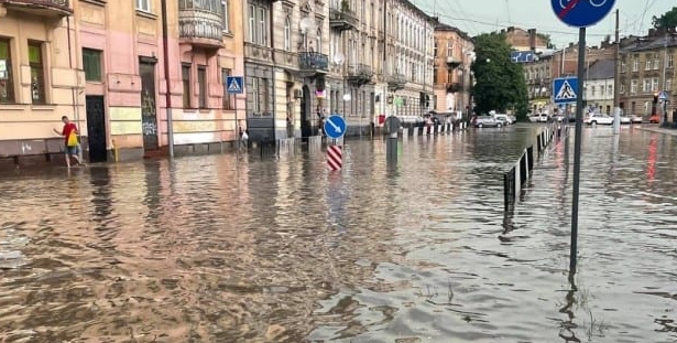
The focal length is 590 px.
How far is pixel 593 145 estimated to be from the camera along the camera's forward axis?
31.3 metres

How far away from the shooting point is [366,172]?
55.9ft

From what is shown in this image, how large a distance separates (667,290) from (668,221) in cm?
398

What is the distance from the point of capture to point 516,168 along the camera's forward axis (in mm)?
10670

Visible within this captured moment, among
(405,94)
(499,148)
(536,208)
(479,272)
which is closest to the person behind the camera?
(479,272)

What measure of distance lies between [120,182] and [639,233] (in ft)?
38.3

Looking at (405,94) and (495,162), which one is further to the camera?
(405,94)

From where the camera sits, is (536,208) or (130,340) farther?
(536,208)

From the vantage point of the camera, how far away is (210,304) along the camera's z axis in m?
5.16

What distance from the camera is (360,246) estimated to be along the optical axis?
7395mm

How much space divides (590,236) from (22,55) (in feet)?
56.7

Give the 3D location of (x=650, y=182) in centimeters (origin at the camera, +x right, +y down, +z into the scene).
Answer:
(744, 26, 1401)

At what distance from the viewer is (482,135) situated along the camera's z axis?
155ft

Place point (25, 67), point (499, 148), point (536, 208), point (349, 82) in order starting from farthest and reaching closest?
point (349, 82)
point (499, 148)
point (25, 67)
point (536, 208)

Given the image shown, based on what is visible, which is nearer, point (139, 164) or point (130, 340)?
point (130, 340)

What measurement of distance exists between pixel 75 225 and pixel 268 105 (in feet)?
81.8

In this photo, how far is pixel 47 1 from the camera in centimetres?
1781

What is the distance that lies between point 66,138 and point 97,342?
1549cm

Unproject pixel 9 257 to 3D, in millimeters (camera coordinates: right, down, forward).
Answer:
(-3847, 1000, 6869)

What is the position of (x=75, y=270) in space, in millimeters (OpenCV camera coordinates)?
(-2810, 1055, 6281)

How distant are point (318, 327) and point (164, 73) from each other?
2191 centimetres

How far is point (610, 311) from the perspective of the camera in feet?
16.2

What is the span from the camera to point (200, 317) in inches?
191
